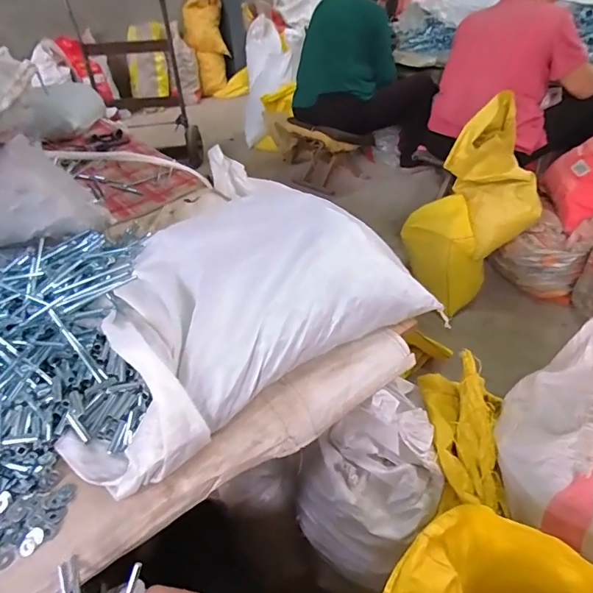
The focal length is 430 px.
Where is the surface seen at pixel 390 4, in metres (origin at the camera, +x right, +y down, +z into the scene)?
(0.448, -1.394, 2.071)

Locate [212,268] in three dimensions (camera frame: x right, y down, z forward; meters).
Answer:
(-0.138, -0.047, 0.716)

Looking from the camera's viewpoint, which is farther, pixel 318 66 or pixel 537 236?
pixel 318 66

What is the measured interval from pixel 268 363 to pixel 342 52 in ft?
5.785

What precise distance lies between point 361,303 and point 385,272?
0.069 metres

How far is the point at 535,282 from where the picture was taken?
143.8 cm

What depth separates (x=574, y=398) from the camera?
2.193 ft

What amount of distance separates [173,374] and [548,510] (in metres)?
0.574

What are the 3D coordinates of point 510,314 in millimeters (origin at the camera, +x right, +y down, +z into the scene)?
(745, 63, 1511)

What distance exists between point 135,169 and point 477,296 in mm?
1231

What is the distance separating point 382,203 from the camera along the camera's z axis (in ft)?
6.673

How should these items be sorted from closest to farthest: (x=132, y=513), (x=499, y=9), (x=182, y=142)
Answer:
(x=132, y=513) → (x=499, y=9) → (x=182, y=142)

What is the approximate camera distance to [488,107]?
4.078 ft

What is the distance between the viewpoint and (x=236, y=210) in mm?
822

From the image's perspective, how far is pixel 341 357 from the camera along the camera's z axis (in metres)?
0.678

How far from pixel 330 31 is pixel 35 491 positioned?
204.8 centimetres

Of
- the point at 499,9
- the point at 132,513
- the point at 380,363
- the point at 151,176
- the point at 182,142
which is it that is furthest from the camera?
the point at 182,142

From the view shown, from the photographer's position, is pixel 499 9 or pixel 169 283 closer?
pixel 169 283

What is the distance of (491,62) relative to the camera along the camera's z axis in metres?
1.486

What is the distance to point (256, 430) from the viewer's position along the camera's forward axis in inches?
23.18

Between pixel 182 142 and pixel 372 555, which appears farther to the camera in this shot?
pixel 182 142

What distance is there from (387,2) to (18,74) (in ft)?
6.350

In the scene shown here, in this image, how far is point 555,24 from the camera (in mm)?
1382
